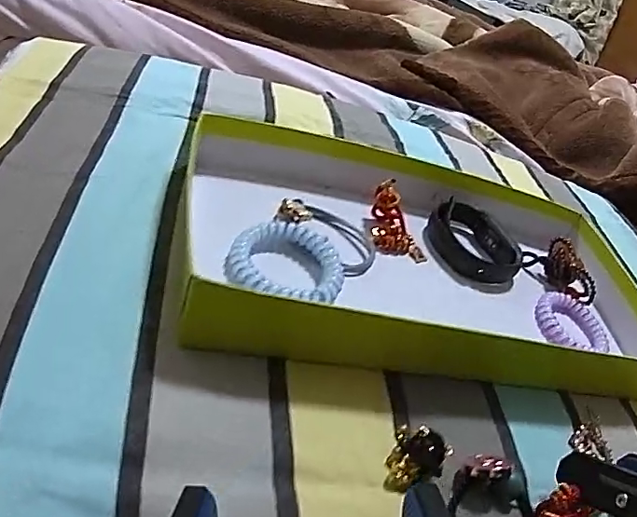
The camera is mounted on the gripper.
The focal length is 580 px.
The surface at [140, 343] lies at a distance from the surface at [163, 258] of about 54 mm.
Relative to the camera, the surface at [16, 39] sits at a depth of 564 mm.
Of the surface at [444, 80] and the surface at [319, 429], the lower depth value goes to the surface at [319, 429].
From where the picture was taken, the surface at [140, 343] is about 209 mm away.
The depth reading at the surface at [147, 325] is 217 mm.
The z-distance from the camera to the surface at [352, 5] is 1148 mm.
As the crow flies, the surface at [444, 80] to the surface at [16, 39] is 536 mm.
